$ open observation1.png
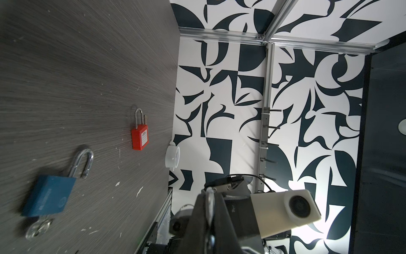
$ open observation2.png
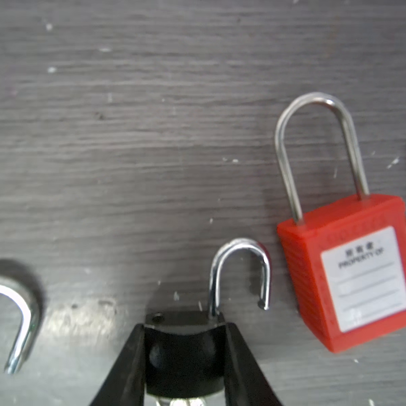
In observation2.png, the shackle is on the right.
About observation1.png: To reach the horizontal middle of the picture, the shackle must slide right.
